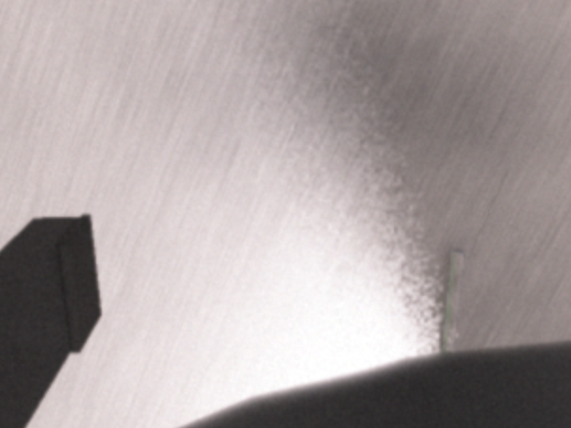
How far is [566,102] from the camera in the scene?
19.3 cm

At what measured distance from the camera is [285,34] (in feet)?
0.621

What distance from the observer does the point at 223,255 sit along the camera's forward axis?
209 mm

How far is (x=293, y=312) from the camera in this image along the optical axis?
21.3cm

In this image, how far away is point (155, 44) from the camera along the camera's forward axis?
0.627 ft

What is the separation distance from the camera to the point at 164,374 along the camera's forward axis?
22.1 centimetres

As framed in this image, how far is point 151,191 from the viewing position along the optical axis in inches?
8.01

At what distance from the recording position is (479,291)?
21.0 centimetres

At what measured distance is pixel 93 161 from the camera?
0.660 feet
